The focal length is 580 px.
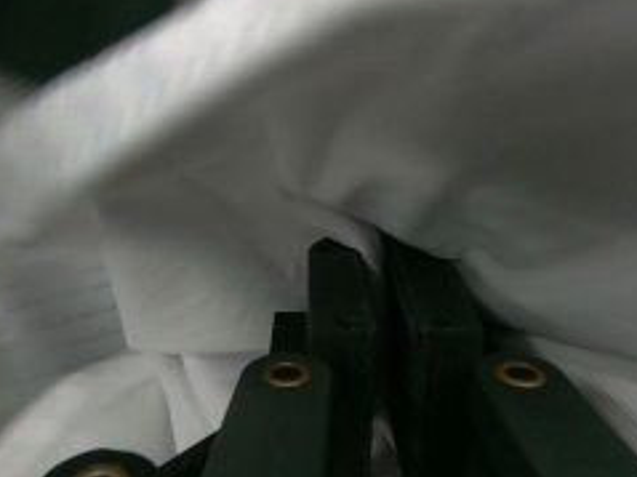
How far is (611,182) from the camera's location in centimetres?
8.3

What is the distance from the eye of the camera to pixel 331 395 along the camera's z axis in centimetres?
7.2

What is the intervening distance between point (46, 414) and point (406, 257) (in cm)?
9.0

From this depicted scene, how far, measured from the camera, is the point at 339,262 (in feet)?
0.318

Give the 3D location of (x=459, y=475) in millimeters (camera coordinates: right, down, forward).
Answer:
(21, 35, 84)

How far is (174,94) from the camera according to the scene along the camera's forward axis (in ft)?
0.258

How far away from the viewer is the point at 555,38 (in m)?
0.069

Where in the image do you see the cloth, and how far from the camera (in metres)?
(558, 166), 0.082 metres

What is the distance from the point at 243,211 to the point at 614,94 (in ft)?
0.191

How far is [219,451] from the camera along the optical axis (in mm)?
62

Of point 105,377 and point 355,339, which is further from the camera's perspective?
point 105,377

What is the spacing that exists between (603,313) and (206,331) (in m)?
0.072

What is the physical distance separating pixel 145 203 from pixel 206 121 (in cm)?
2.1

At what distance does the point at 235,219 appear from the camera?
101 mm

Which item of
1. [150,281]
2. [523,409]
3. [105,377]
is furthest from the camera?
[105,377]

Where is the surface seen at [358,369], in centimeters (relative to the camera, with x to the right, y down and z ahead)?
(0.6, 1.9, 8.2)

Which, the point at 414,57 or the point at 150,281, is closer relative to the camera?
the point at 414,57

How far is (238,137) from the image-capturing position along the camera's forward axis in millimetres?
84
